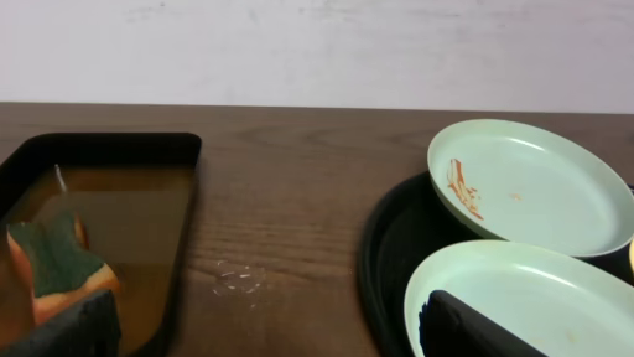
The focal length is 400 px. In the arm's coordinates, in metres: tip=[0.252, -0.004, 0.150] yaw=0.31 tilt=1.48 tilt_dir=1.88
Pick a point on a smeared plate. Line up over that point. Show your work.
Smeared plate: pixel (524, 186)
Where the gripper would land: below the image
Offset right in the image ≈ 0.258 m
Offset up in the image ≈ 0.270 m
Image right, in the arm's axes = (cos(yaw), sin(yaw)) = (cos(0.31), sin(0.31)) = (0.952, 0.305)
Image up, in the arm's axes = (-sin(yaw), cos(yaw)) = (-0.305, 0.952)
Move = offset right * image right + offset up * image up = 0.258 * (0.952, 0.305) + 0.270 * (-0.305, 0.952) = (0.163, 0.336) m
Target = tip + move = (0.252, -0.004) + (0.163, 0.336) = (0.415, 0.332) m
Distance to move = sqrt(0.163^2 + 0.336^2) = 0.373 m
Lined up to begin with (within 0.02 m)? 0.373 >= 0.02, so no
